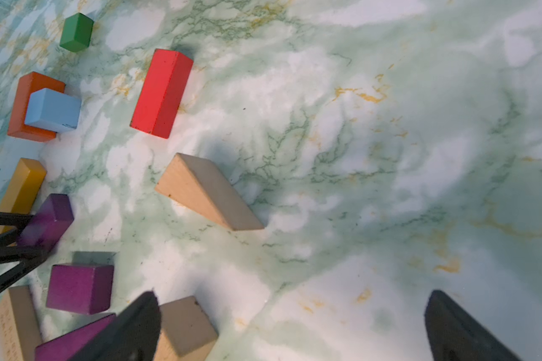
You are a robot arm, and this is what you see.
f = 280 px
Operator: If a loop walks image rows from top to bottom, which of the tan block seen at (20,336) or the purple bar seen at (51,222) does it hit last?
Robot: the tan block
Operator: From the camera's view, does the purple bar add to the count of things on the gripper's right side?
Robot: no
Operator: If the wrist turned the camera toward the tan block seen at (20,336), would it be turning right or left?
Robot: left
